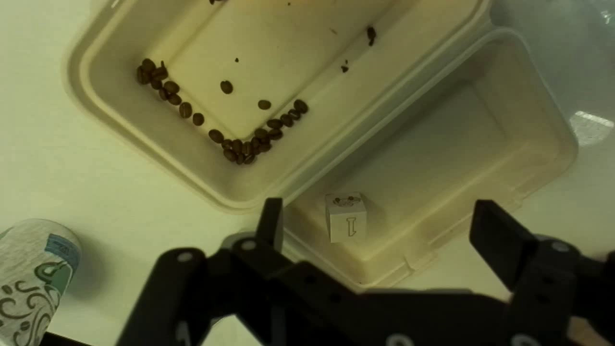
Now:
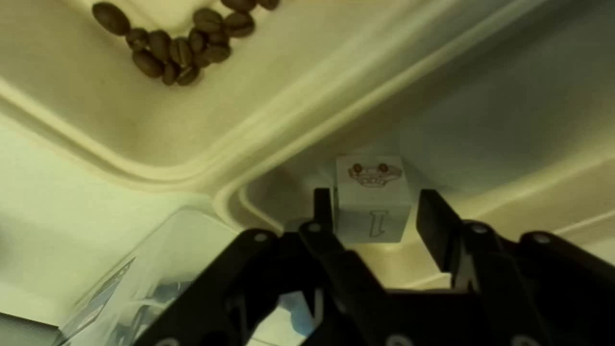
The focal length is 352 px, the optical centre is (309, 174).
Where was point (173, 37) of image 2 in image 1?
[243, 142]
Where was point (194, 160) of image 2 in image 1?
[257, 196]
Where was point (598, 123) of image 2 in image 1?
[455, 166]
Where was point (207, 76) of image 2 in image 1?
[259, 158]
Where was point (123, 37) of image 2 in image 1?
[220, 144]
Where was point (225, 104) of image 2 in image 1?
[271, 169]
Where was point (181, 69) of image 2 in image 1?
[246, 156]
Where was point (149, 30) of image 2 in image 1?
[232, 140]
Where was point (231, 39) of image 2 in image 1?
[271, 140]
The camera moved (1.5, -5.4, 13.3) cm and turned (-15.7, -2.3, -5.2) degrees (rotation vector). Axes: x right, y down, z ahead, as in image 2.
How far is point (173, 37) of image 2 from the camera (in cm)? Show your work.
Match in image 1: (243, 142)
Lens distortion: small
Corrected for the turn = (243, 142) rotated by (15.7, 2.3, 5.2) degrees = (262, 35)
Shift in x = 262 - 173 = 89 px
Pixels from centre = 262 - 309 = -47 px
Depth = (focal length · move right - pixels from centre · move ahead) / shift = (352 · 1.5 - (-47) · 13.3) / 89 = (528 - (-625.1)) / 89 = 1153.1 / 89 = 13.0 cm
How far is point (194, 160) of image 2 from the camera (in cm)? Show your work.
Match in image 1: (257, 196)
Lens distortion: small
Corrected for the turn = (257, 196) rotated by (15.7, 2.3, 5.2) degrees = (273, 94)
Shift in x = 273 - 194 = 79 px
Pixels from centre = 273 - 309 = -36 px
Depth = (focal length · move right - pixels from centre · move ahead) / shift = (352 · 1.5 - (-36) · 13.3) / 79 = (528 - (-478.8)) / 79 = 1006.8 / 79 = 12.7 cm
